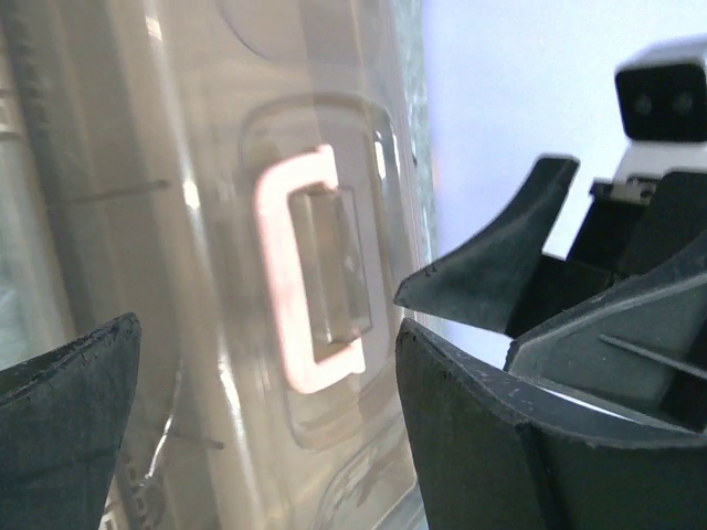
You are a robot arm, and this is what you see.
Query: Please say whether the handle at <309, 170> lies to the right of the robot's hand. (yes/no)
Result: Yes.
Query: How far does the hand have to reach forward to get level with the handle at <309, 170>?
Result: 0.103 m.
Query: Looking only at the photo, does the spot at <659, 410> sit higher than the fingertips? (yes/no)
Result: No.
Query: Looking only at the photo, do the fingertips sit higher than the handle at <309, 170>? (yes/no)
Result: No.
